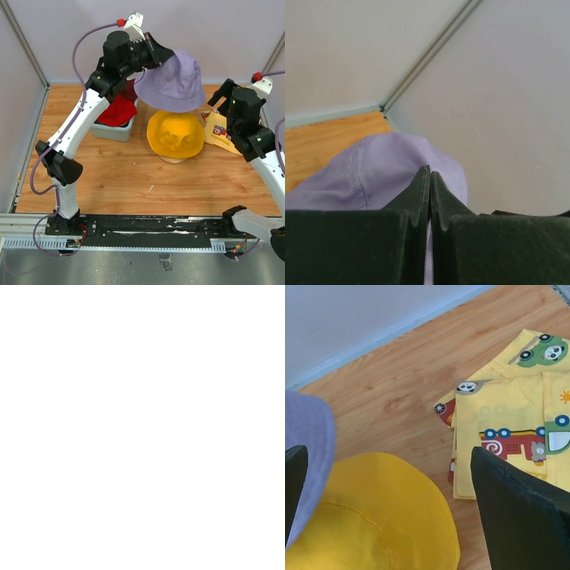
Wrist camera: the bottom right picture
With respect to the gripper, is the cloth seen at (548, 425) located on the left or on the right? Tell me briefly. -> Looks like right.
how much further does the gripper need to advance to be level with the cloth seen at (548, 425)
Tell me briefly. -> 19.3 centimeters along the approach axis.
